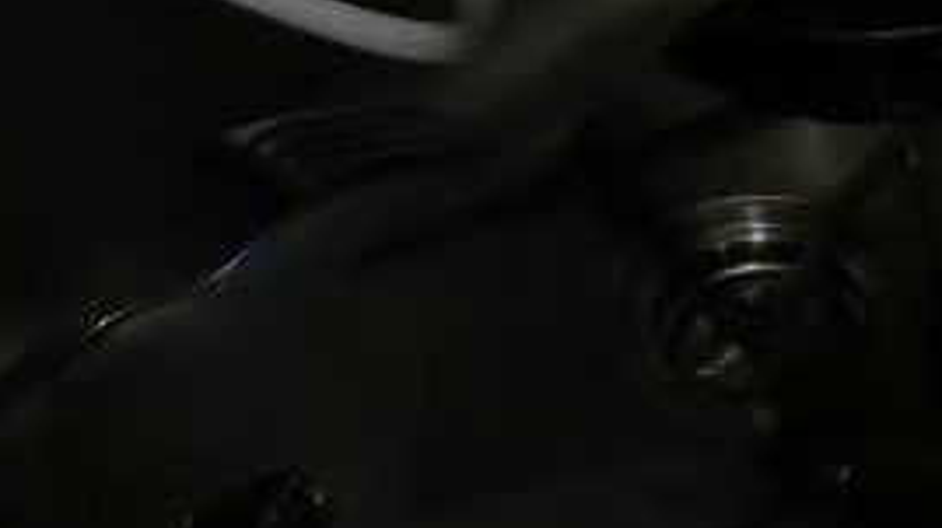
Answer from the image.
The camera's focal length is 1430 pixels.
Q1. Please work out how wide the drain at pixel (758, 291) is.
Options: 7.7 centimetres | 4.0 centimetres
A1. 7.7 centimetres

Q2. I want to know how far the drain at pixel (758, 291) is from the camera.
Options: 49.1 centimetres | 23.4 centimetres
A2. 49.1 centimetres

